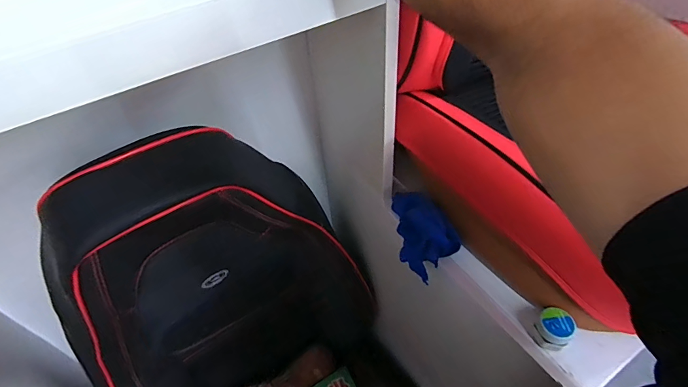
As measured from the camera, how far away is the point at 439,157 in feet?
1.688

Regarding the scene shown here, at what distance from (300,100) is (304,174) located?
0.475 ft

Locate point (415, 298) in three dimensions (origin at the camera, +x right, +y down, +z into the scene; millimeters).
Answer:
(130, 191, 702)

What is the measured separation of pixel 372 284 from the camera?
2.860 ft

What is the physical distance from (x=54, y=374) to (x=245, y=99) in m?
0.560

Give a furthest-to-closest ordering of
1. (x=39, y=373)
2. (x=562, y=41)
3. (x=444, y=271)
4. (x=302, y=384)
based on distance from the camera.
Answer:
(x=302, y=384) > (x=39, y=373) > (x=444, y=271) > (x=562, y=41)

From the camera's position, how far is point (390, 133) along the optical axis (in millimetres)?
525

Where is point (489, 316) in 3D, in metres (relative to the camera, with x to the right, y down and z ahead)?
(0.189, 0.159, 0.500)

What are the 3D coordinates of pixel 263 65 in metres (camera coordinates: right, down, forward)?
(-0.125, -0.201, 0.604)

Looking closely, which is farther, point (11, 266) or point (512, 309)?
point (11, 266)

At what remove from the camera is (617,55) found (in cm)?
19.8

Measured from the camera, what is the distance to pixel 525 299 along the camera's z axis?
50.4cm

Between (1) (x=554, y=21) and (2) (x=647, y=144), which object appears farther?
(1) (x=554, y=21)

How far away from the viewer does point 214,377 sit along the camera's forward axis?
759mm

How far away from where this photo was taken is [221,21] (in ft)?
1.078

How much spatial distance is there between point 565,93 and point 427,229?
1.046ft

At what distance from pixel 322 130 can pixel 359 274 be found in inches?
11.90

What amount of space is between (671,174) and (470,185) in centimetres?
31.4

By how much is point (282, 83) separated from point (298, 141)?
11.5cm

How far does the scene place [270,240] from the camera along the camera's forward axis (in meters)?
0.665

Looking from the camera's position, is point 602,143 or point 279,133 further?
point 279,133

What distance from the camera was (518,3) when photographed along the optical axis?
223mm

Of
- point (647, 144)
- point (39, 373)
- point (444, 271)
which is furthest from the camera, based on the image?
point (39, 373)
